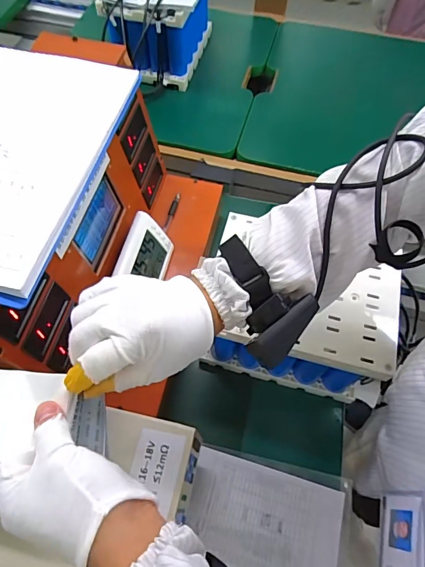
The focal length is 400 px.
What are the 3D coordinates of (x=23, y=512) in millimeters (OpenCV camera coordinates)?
(-119, 142, 248)

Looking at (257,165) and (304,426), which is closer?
(304,426)

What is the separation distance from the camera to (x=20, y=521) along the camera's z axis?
0.810 ft

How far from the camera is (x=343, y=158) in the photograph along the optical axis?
107.7cm

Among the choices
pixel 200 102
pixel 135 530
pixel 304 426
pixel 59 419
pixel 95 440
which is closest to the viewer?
pixel 135 530

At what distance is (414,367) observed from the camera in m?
0.363

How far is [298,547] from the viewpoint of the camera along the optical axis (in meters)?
0.525

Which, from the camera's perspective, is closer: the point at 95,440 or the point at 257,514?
the point at 95,440

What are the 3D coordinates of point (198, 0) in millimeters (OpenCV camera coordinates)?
(-31, -573, 790)

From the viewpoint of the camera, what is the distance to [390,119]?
103.2 cm

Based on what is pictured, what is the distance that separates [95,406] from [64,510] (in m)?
0.099

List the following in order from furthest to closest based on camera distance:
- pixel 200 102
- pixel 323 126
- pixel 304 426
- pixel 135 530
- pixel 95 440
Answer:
pixel 323 126 → pixel 200 102 → pixel 304 426 → pixel 95 440 → pixel 135 530

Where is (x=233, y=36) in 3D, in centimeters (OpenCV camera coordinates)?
(5.4, -65.8, 104.3)

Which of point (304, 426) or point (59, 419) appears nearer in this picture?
point (59, 419)

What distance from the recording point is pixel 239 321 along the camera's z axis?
34.1 centimetres

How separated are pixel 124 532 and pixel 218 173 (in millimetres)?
668

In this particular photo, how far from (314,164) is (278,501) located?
821 mm

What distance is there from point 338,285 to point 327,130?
794 mm

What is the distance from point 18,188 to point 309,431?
51.1cm

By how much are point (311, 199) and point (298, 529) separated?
0.435 metres

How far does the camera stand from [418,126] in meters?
0.342

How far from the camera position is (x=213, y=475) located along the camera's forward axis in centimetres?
55.8

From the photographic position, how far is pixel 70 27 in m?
1.098
